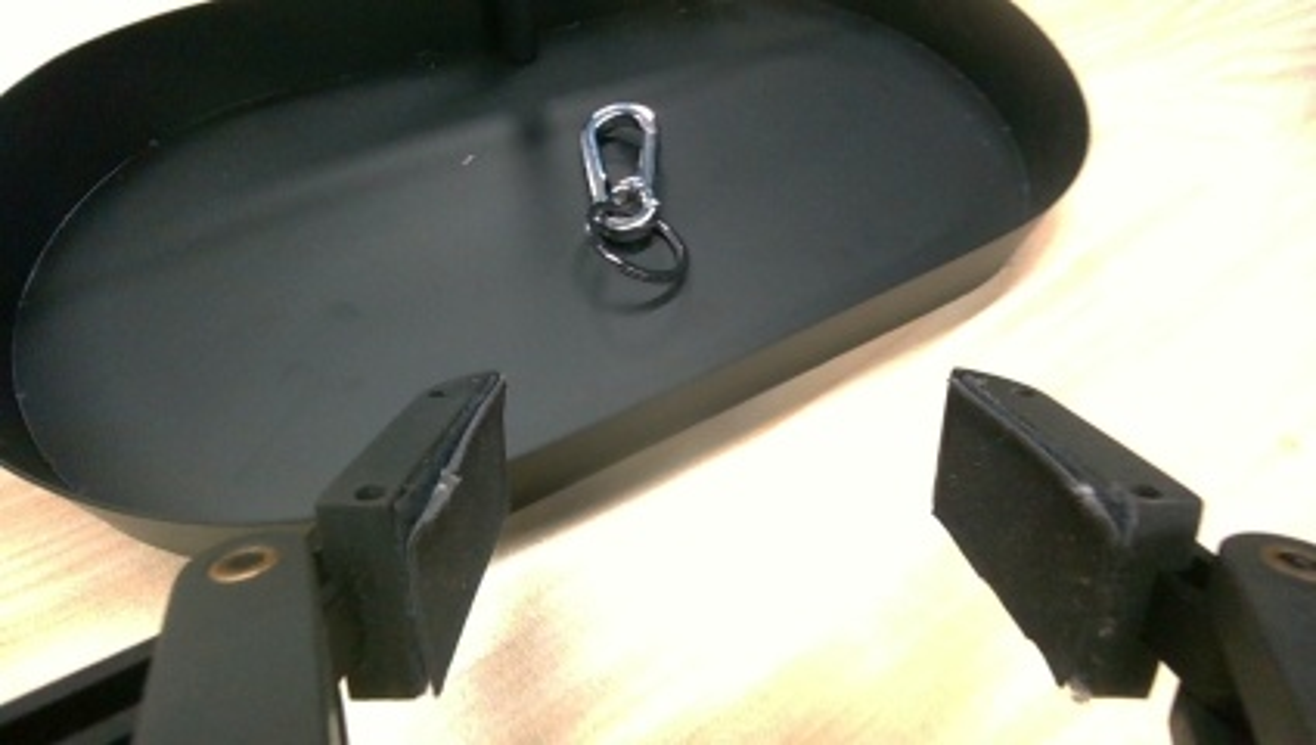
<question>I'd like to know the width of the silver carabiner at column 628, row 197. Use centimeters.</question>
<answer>approximately 1.9 centimeters</answer>
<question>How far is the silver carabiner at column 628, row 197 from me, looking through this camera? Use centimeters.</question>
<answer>approximately 19.1 centimeters</answer>
